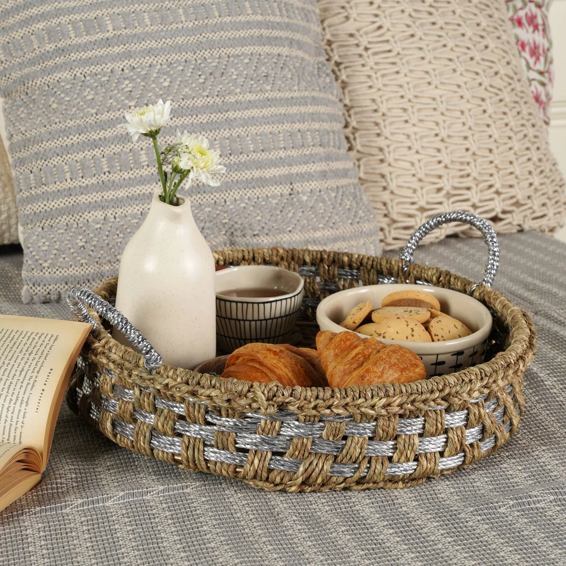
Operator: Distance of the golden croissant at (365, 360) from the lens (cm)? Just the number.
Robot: 73.7
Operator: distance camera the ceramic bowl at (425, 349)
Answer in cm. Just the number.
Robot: 78.1
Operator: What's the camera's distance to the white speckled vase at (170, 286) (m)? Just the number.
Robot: 0.787
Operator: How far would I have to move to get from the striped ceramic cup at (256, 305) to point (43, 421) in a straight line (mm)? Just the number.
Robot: 222
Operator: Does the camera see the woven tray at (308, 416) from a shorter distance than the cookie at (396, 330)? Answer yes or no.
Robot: Yes.
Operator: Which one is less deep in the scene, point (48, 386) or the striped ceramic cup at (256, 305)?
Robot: point (48, 386)
